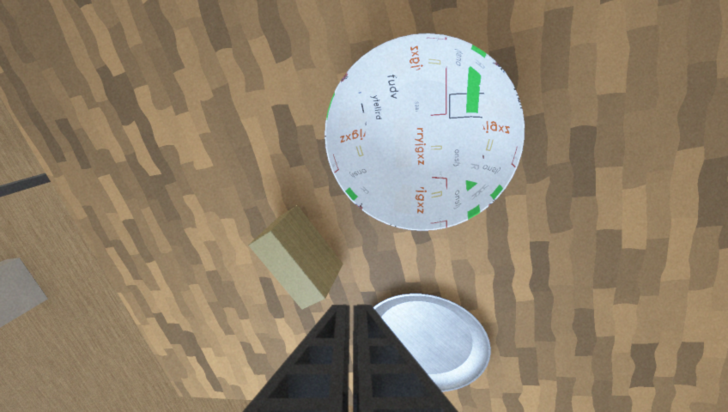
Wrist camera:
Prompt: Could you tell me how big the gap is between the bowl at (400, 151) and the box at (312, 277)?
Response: 113 mm

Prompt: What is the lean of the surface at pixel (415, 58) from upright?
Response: 38 deg

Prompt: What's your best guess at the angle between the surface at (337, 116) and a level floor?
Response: 70 deg

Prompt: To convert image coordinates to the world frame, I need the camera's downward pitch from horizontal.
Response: 63 deg

